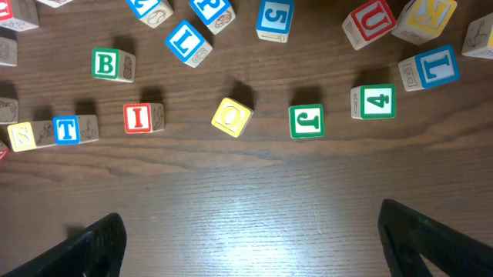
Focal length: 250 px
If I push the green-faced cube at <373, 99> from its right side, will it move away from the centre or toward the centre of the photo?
Toward the centre.
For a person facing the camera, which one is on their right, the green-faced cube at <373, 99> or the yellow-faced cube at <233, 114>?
The yellow-faced cube.
